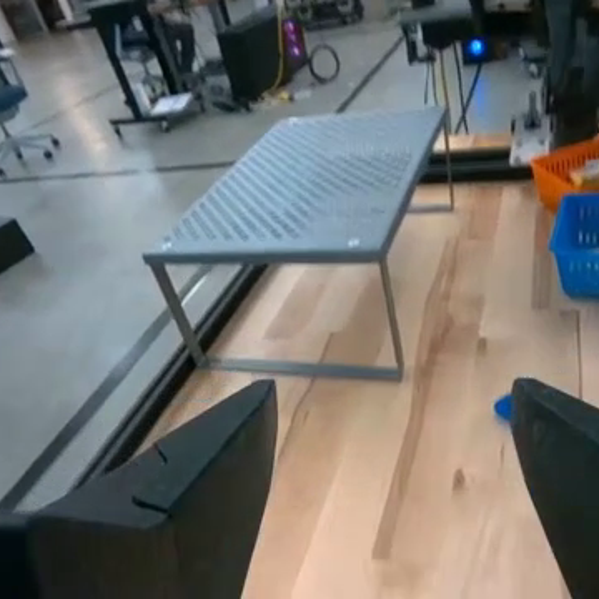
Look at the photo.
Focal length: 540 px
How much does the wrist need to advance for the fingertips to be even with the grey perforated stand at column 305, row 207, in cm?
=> 37.9 centimeters
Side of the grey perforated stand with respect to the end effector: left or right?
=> Left
